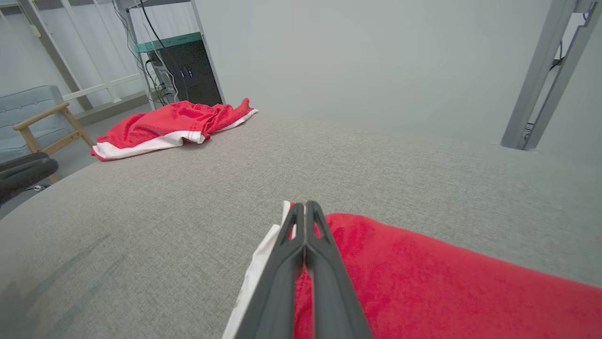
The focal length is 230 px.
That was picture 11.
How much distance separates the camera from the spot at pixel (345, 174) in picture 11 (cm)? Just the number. 25.3
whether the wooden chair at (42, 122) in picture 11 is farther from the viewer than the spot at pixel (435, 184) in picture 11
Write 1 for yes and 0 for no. 1
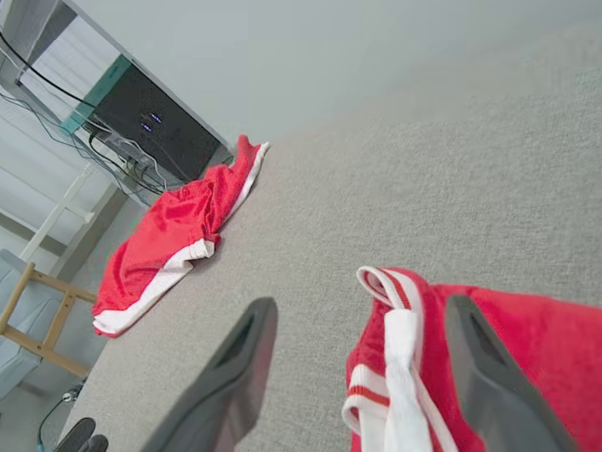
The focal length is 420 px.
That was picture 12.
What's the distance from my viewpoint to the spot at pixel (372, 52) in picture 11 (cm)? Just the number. 57.9
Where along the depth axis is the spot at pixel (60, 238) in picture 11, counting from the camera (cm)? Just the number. 24.4
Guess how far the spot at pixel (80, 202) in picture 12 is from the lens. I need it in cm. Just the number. 258.3
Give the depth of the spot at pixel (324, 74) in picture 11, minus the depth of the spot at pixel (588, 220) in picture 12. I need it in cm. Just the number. 50.9
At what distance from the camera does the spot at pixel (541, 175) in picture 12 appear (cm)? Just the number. 21.5
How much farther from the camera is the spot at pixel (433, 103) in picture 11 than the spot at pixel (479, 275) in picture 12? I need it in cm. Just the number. 35.7
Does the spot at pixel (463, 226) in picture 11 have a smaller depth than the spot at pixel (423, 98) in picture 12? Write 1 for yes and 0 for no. 1
